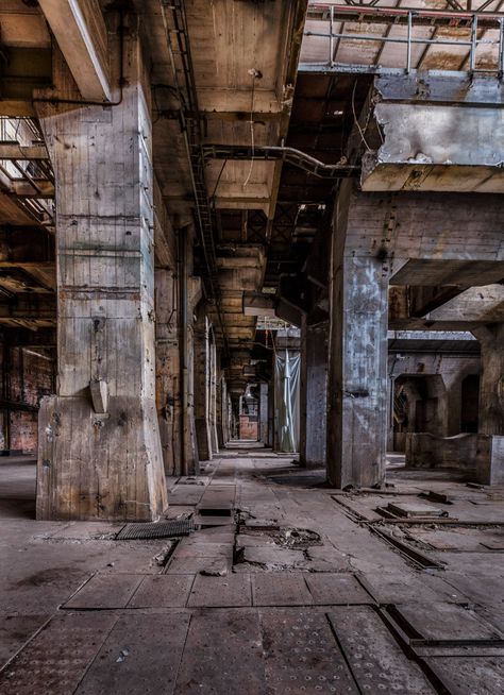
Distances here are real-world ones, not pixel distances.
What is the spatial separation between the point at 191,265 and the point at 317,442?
5.83m

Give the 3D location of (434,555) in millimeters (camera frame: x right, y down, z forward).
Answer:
(1668, 1902, 3637)

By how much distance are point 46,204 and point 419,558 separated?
9739mm

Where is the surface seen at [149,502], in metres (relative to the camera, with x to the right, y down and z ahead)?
(-1.15, 1.74, 4.46)

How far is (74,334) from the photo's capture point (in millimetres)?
4750

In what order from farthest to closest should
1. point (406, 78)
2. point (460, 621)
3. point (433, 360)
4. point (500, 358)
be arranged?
point (433, 360), point (500, 358), point (406, 78), point (460, 621)

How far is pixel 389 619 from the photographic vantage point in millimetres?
2375

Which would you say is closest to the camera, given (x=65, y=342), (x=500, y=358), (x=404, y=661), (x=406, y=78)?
(x=404, y=661)

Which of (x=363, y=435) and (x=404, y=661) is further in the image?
(x=363, y=435)

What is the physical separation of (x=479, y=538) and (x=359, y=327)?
4149mm

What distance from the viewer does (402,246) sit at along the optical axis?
7617mm

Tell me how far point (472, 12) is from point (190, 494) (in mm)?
8303

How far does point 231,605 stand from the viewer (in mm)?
2537

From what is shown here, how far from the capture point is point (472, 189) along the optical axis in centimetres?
691

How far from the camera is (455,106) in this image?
6.38 meters

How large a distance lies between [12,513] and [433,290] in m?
11.0

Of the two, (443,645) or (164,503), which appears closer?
(443,645)

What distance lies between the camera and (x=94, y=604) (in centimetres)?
251

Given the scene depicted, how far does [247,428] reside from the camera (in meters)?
54.7

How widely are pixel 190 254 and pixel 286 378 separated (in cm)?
922

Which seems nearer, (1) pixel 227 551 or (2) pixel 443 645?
(2) pixel 443 645

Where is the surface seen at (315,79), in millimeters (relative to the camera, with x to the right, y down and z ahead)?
(1026, -4356, 6449)

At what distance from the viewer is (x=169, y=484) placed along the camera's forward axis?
7.22 meters
